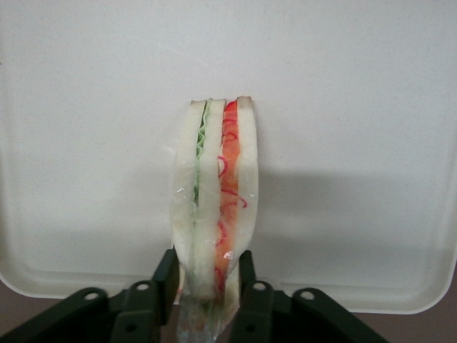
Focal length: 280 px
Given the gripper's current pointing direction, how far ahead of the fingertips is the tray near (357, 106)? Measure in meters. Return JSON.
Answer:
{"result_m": 0.062}
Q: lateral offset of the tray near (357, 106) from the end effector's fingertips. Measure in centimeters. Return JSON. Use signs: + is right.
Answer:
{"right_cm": 10.9}
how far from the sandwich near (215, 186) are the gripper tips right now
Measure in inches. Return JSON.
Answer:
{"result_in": 1.9}
